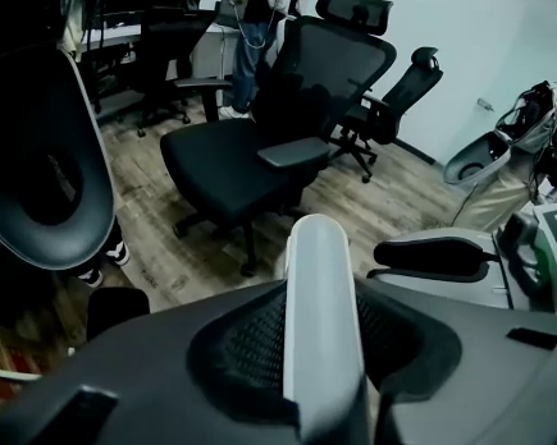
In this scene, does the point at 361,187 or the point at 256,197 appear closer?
the point at 256,197

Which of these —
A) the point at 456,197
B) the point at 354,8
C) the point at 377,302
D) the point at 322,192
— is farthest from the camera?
the point at 456,197

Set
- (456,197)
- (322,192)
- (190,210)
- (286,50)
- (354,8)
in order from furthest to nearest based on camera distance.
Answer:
(456,197) → (322,192) → (190,210) → (286,50) → (354,8)

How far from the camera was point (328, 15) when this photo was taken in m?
0.527

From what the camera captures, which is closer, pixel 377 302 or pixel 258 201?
pixel 377 302

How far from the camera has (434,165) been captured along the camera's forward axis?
1.879m

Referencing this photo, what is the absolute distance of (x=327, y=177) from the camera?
4.683ft

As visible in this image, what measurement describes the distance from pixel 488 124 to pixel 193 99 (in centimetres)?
334.1

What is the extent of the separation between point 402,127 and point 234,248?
2329 millimetres

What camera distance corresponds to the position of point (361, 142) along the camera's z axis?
1663mm

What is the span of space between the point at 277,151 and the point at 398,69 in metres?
2.273

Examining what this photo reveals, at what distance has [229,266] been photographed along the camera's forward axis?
931mm

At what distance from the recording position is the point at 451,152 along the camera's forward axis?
1638mm

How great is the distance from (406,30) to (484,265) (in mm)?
2583

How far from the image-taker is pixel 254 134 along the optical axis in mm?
812

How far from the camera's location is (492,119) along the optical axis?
1089 mm

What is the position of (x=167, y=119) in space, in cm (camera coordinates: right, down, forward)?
(-104.2, -86.6, 153.7)

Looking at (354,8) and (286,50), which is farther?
(286,50)

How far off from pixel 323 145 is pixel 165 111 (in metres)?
1.827

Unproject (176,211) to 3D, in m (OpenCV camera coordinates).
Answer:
(-0.559, -0.046, 1.045)

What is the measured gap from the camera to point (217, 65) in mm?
1998

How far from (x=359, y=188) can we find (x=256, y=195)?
3.587ft

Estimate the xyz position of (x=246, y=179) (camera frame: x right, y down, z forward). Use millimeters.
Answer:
(-105, -135, 621)
